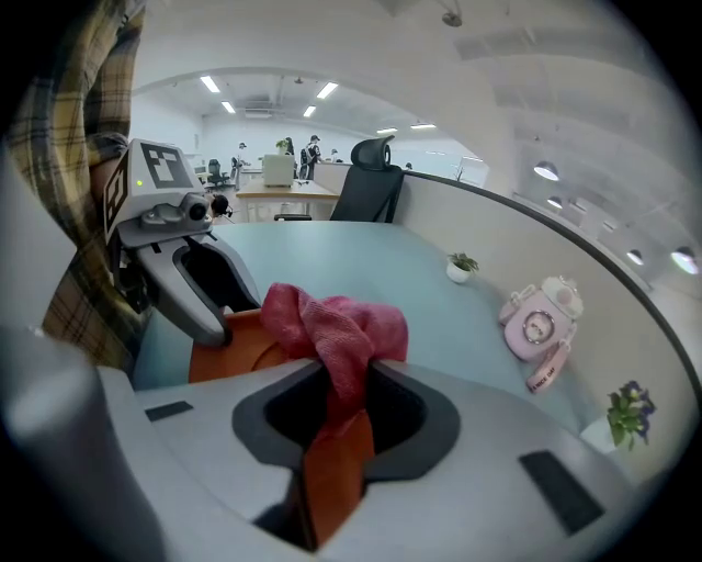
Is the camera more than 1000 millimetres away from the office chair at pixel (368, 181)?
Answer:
No
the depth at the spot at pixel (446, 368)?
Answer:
About 203 millimetres
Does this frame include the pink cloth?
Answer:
Yes
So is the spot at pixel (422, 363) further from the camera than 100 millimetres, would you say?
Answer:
Yes
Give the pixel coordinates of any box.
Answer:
(233, 345)
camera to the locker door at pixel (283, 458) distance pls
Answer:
No locker door in view
